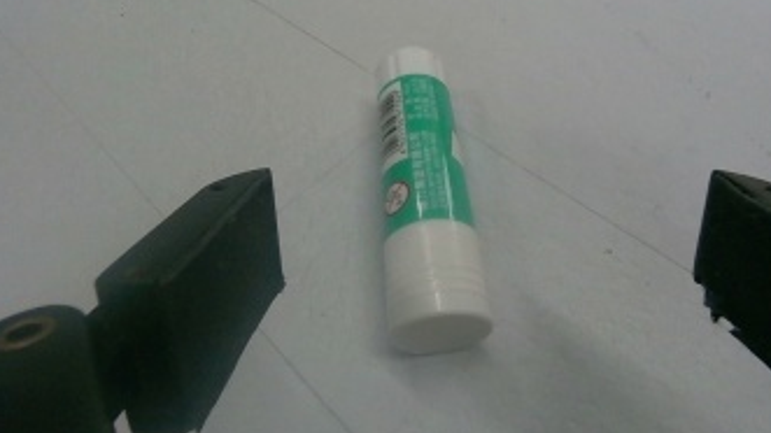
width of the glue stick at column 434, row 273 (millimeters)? 22
